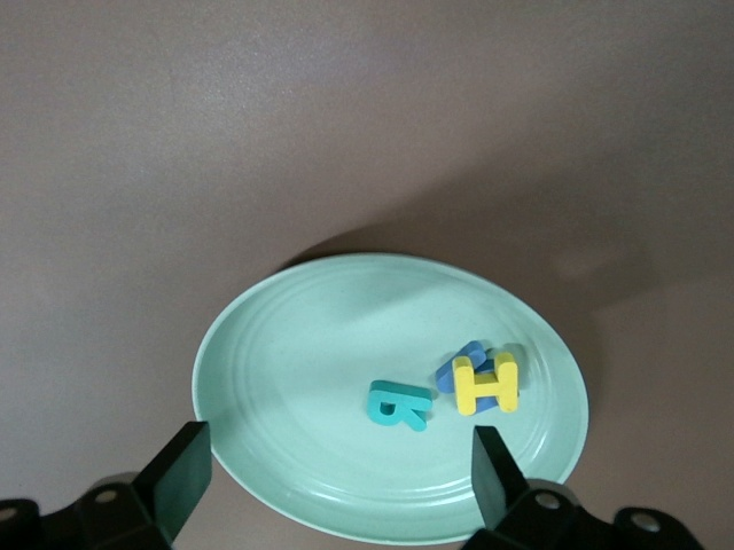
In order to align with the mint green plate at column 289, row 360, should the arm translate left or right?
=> Confirmed: left.
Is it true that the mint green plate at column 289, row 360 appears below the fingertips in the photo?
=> No.
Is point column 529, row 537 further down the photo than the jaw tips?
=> Yes.
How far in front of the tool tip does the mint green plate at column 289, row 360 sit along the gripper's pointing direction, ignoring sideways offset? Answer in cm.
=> Something like 7.9 cm.
